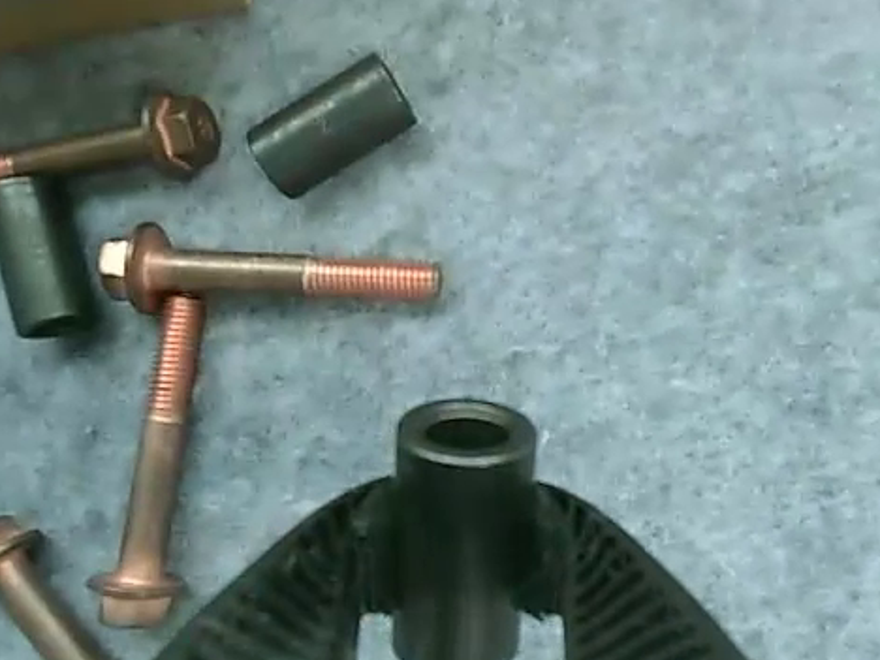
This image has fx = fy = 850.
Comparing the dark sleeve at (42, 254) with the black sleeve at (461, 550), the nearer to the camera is the black sleeve.
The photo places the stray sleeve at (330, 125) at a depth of 183 millimeters.
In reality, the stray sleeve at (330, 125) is 17 millimeters wide.
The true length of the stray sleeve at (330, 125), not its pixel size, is 34 millimeters.
